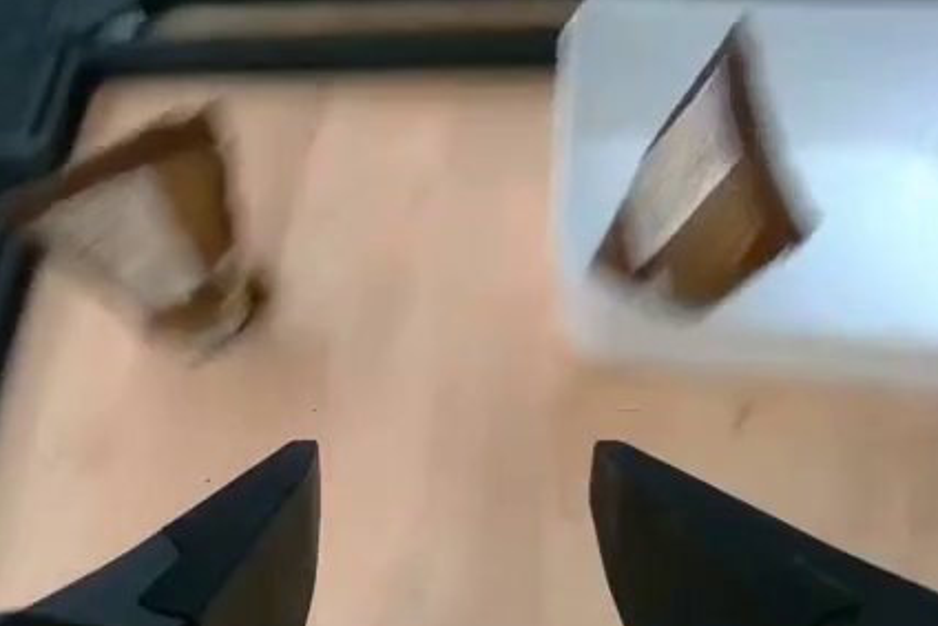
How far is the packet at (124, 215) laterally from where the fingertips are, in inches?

Left: 4.2 inches

